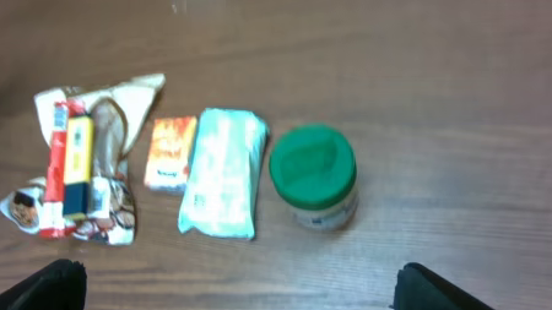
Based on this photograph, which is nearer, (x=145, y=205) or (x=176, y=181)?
(x=176, y=181)

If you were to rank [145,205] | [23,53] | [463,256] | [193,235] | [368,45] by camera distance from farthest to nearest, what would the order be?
[23,53], [368,45], [145,205], [193,235], [463,256]

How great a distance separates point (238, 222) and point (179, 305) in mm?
93

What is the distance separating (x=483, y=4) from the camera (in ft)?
1.426

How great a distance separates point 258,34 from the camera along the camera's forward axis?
48.2 centimetres

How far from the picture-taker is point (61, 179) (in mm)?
390

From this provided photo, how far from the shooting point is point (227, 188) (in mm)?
379

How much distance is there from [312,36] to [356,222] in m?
0.224

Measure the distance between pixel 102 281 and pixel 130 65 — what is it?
0.892 feet

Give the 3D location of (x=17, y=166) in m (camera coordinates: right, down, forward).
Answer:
(-0.326, 0.015, 0.474)

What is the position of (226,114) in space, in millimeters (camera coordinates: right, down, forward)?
(-52, -42, 404)

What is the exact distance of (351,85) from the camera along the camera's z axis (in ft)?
1.393

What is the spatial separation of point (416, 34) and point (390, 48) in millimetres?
31

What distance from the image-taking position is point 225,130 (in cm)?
39.8

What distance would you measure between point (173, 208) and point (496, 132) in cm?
31.4

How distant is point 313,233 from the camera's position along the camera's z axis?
1.205 ft

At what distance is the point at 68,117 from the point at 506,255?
43.9 cm

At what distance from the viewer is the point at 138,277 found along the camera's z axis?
38.2 cm

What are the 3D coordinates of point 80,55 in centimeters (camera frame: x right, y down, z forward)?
(-27.8, -14.1, 53.5)

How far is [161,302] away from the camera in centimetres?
36.8

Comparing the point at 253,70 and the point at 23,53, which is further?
the point at 23,53

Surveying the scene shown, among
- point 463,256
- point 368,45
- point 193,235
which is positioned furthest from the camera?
point 368,45

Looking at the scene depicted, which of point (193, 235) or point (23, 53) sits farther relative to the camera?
point (23, 53)
